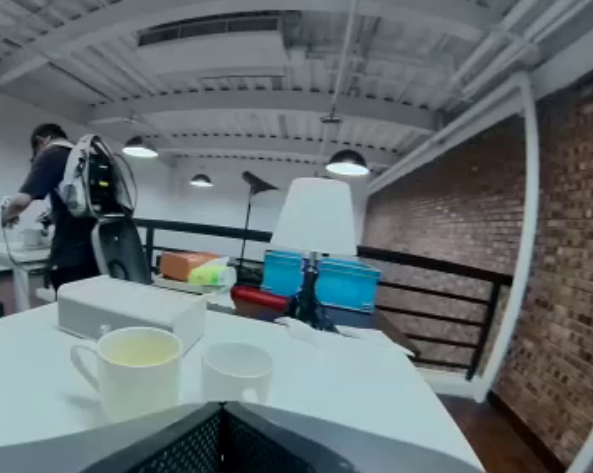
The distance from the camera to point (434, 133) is 3.40m.
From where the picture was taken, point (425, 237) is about 3.44m away.
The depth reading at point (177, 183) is 5.46m.
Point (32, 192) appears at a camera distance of 0.76m.
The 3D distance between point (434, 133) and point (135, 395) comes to 4.11m.
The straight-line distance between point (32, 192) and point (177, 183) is 5.05m.
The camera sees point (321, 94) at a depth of 3.53m.
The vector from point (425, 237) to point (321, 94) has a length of 2.35m.
